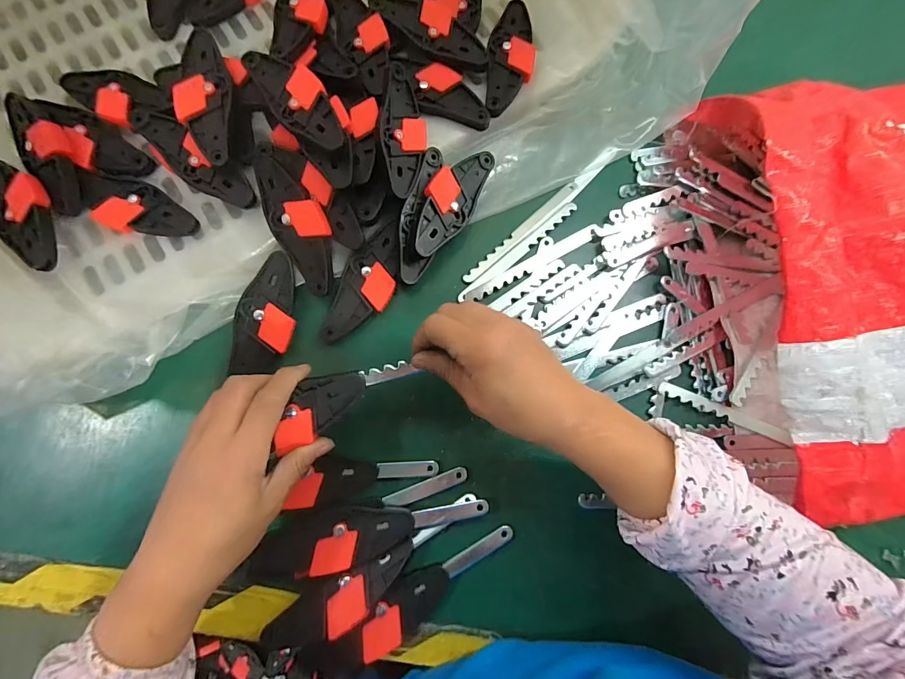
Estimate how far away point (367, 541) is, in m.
0.311
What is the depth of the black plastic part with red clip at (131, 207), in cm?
35.7
